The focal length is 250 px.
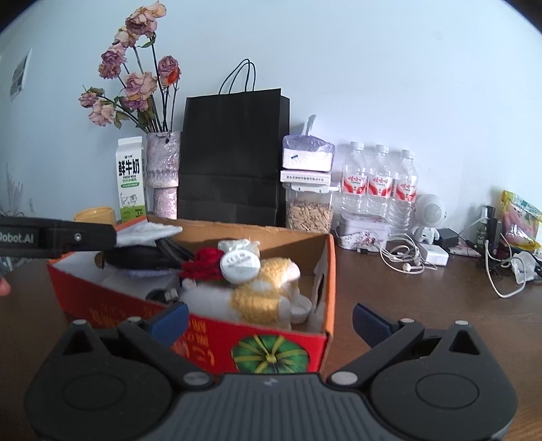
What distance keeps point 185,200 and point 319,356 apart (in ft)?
1.77

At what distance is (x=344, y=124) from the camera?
54.8 centimetres

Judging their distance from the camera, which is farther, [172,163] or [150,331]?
[172,163]

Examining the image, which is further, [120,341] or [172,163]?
[172,163]

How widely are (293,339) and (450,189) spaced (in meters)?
0.61

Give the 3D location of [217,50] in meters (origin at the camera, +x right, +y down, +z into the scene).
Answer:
(-0.154, -0.550, 0.547)

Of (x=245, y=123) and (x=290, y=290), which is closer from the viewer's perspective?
(x=290, y=290)

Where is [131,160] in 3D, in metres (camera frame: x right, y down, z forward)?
(-0.360, -0.216, 0.550)

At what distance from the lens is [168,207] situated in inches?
24.80

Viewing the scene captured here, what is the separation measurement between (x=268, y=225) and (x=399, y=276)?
29.7cm

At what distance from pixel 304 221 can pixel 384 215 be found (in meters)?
0.20

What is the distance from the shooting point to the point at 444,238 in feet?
1.69

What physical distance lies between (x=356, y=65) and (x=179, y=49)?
527 mm

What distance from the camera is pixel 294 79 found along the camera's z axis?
0.54 m

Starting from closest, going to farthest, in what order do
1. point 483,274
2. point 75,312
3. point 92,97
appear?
point 75,312
point 483,274
point 92,97

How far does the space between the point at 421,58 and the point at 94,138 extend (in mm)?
1150

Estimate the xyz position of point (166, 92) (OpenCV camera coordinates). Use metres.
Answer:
(-0.250, -0.364, 0.484)

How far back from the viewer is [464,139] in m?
0.47

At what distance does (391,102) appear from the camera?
498mm

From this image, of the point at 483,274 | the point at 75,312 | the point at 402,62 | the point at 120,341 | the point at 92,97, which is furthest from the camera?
the point at 92,97

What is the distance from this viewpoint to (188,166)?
57.6cm

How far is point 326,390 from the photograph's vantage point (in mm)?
51

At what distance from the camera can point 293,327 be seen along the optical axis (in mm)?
267
